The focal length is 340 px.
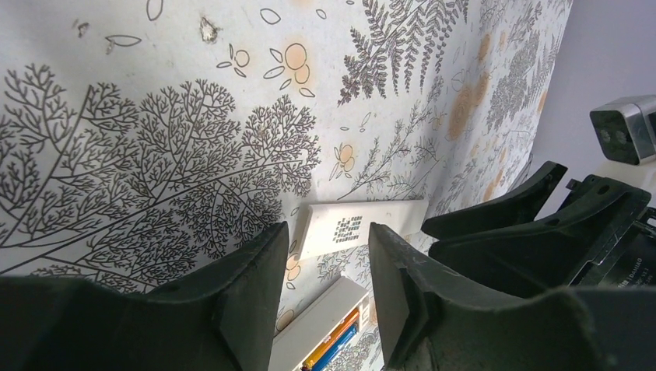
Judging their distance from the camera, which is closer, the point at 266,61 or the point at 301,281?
the point at 266,61

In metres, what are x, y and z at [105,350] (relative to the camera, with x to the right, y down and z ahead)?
(-0.024, 0.018, 0.035)

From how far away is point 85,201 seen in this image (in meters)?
0.089

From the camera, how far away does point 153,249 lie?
10.9 cm

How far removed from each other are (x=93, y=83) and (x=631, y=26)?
65.5 cm

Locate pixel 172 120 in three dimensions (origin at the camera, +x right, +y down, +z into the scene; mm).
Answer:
(-47, -19, 100)

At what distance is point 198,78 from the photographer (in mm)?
102

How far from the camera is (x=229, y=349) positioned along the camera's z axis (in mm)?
66

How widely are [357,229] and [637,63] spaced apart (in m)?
0.556

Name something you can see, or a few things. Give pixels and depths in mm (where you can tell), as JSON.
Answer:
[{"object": "cover", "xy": [387, 221]}, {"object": "remote", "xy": [324, 318], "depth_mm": 183}]

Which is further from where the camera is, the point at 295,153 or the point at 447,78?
the point at 447,78

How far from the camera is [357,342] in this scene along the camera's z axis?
0.881 ft

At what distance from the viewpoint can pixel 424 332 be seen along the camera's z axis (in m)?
0.061

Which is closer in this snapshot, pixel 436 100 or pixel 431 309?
pixel 431 309

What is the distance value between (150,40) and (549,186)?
0.291m

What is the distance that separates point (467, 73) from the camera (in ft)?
0.866

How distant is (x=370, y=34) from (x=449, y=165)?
17.6cm

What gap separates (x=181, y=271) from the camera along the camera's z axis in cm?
11.9
